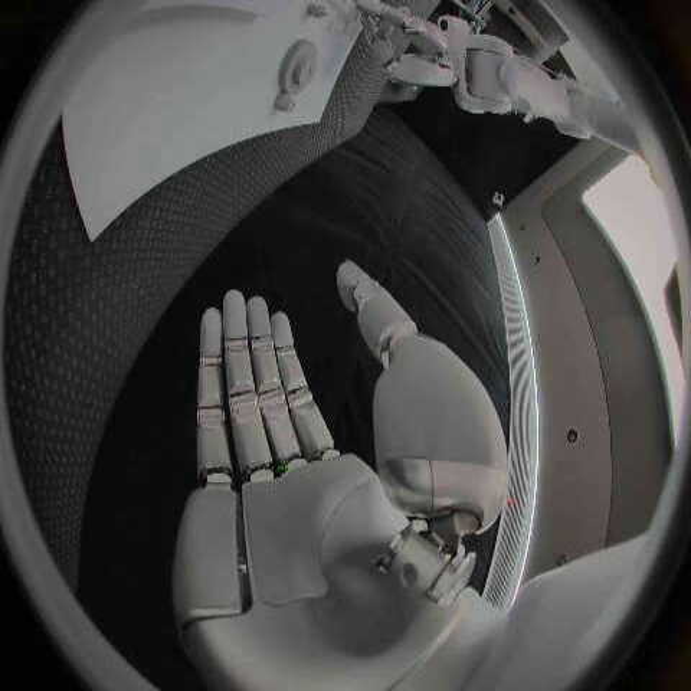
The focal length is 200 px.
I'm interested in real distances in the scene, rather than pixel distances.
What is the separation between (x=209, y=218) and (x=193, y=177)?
0.216 feet

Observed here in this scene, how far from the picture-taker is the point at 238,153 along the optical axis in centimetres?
17.2

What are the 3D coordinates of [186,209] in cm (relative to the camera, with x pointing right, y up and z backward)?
(-16.4, 11.6, -14.9)

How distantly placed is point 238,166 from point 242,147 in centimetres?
2.2

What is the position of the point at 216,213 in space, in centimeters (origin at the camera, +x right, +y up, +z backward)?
(-16.5, 14.1, -20.6)

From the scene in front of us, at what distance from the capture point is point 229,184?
19.5 cm

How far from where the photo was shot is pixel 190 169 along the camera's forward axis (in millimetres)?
123

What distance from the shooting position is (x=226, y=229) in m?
0.250

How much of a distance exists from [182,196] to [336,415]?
1.767ft

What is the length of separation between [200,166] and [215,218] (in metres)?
0.080

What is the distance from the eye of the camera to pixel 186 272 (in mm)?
207

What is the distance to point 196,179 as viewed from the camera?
0.138 metres

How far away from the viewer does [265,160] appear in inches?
9.22

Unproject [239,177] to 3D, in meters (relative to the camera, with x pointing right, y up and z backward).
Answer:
(-0.136, 0.182, -0.205)

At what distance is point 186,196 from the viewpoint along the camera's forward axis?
0.456 ft

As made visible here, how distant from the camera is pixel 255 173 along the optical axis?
0.233 m

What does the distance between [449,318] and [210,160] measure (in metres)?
1.144
